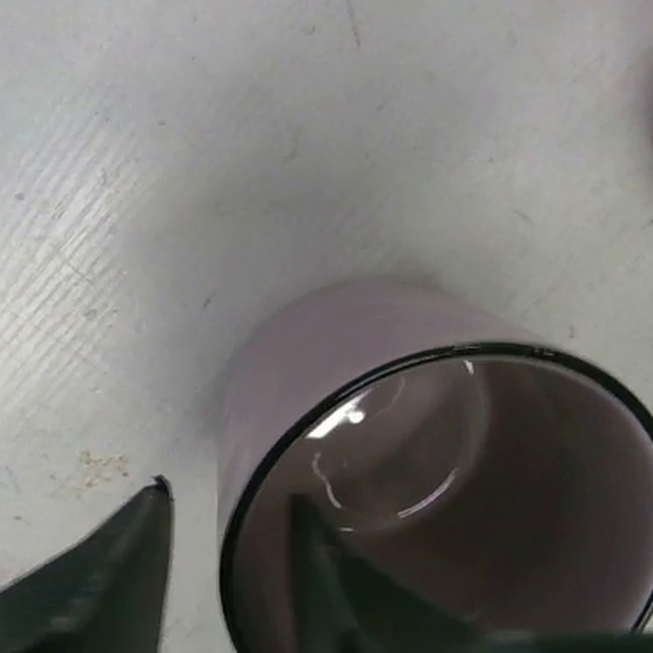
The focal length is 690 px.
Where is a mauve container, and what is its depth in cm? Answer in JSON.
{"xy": [479, 460], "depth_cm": 20.1}
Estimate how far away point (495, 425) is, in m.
0.196
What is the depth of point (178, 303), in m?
0.195
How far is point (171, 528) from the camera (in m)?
0.143
